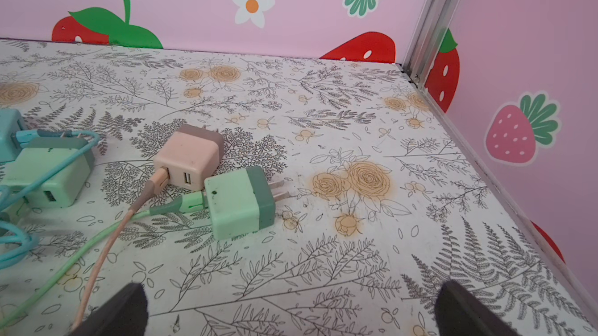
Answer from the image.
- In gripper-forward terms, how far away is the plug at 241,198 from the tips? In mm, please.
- 108mm
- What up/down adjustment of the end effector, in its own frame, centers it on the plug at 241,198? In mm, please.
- 49mm down
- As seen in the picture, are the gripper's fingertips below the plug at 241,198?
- Yes
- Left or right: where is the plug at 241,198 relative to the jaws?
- Left
